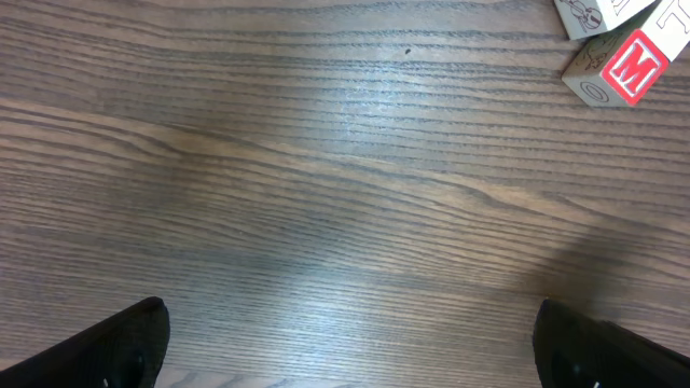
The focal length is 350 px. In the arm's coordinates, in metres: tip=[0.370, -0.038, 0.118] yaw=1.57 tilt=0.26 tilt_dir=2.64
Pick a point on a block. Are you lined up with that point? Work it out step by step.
Block: pixel (590, 16)
Where the gripper would land: (318, 203)
Gap right in the picture ≈ 0.146 m
Gap up in the picture ≈ 0.108 m
Picture right, in the arm's axes = (cos(yaw), sin(yaw)) = (cos(1.57), sin(1.57)) = (0.001, 1.000)
Picture up, in the arm's axes = (-sin(yaw), cos(yaw)) = (-1.000, 0.001)
Move = gap right × picture right + gap up × picture up = 0.146 × (0.001, 1.000) + 0.108 × (-1.000, 0.001) = (-0.108, 0.146) m
Target = tip + move = (0.370, -0.038) + (-0.108, 0.146) = (0.262, 0.108) m
Distance to move = √((-0.108)² + 0.146²) = 0.182 m
Lined up (within 0.02 m)? 0.182 ≥ 0.02, so no
